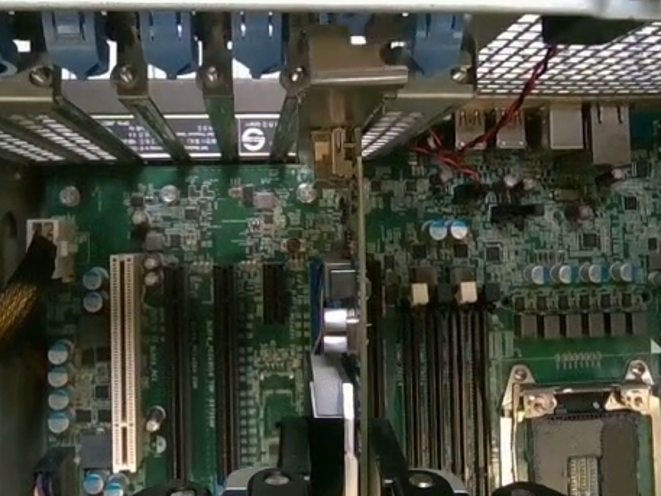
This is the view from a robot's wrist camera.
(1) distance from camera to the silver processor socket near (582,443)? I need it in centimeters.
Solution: 26.3 centimeters
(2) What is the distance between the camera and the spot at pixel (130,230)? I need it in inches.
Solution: 9.3 inches
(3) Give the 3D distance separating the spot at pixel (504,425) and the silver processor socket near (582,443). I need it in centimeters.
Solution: 3.7 centimeters
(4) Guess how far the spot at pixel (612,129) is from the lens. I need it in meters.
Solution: 0.236 meters
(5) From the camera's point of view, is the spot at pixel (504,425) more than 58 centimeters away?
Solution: No
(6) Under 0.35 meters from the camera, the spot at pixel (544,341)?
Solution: Yes
